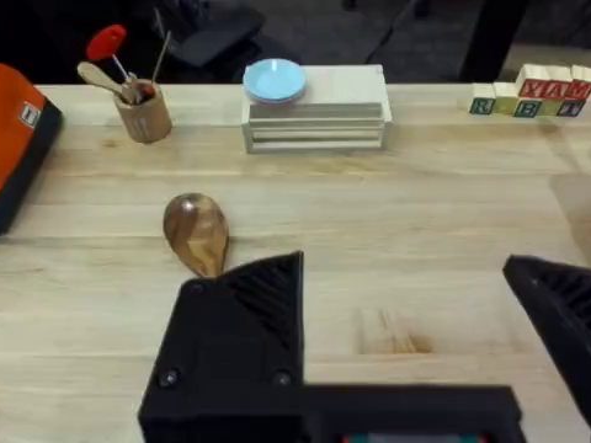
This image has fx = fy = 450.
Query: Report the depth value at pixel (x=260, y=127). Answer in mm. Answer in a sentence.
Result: That's 571 mm.
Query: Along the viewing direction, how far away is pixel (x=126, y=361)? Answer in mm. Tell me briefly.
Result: 435 mm.
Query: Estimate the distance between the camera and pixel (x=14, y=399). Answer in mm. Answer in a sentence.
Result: The depth is 417 mm.
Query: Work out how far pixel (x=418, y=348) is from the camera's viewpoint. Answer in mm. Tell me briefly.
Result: 435 mm, roughly.
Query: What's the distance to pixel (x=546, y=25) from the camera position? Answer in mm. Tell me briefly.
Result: Estimated at 2288 mm.
